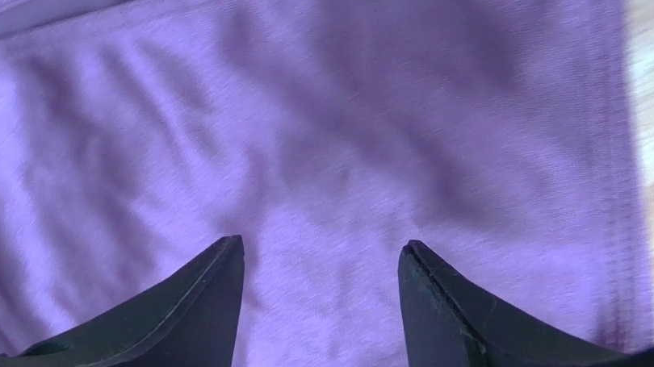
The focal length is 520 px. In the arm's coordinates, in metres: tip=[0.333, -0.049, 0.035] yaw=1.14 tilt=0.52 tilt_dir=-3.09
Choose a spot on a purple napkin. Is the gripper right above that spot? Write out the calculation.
Purple napkin: pixel (317, 81)
Where the gripper would land: (335, 218)
Offset right in the picture ≈ -0.005 m
Offset up in the picture ≈ 0.045 m
Picture right, in the arm's axes = (cos(yaw), sin(yaw)) = (cos(1.14), sin(1.14)) = (0.418, 0.909)
Picture up, in the arm's axes = (-sin(yaw), cos(yaw)) = (-0.909, 0.418)
Move = offset right × picture right + offset up × picture up = -0.005 × (0.418, 0.909) + 0.045 × (-0.909, 0.418) = (-0.043, 0.014) m
Target = tip + move = (0.333, -0.049) + (-0.043, 0.014) = (0.290, -0.035) m
Distance to move = √((-0.043)² + 0.014²) = 0.045 m
Lined up (within 0.02 m)? 0.045 ≥ 0.02, so no
